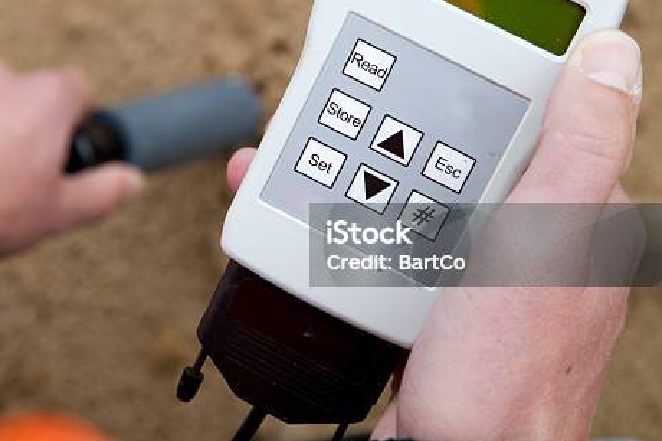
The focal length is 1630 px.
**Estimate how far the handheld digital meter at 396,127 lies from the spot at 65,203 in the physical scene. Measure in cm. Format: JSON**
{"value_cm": 24.7}

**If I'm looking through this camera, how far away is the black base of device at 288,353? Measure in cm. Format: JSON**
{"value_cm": 49.3}

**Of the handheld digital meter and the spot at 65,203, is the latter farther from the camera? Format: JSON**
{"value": true}

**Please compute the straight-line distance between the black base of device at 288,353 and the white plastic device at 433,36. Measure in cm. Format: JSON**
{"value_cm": 10.5}

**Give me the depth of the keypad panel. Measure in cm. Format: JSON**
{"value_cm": 49.2}

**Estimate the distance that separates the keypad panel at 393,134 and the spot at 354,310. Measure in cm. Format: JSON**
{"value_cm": 5.4}

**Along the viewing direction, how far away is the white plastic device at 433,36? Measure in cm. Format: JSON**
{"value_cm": 48.2}

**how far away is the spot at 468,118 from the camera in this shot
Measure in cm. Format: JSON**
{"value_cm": 48.3}

